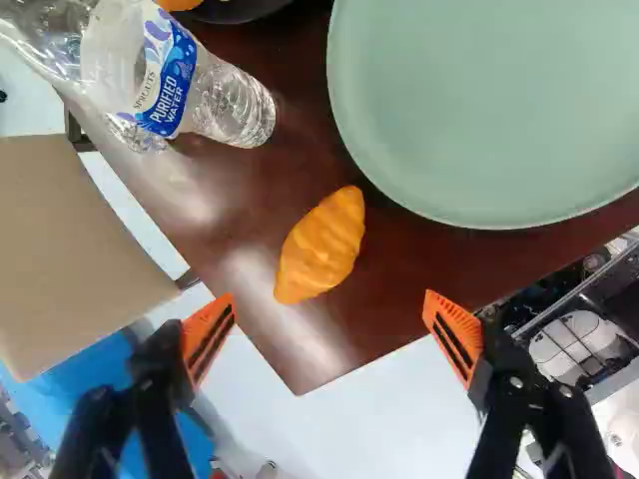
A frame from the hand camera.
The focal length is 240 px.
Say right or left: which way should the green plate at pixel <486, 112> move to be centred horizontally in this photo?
Left
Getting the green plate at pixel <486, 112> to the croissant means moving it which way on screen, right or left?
Left
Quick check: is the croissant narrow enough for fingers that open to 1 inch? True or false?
False
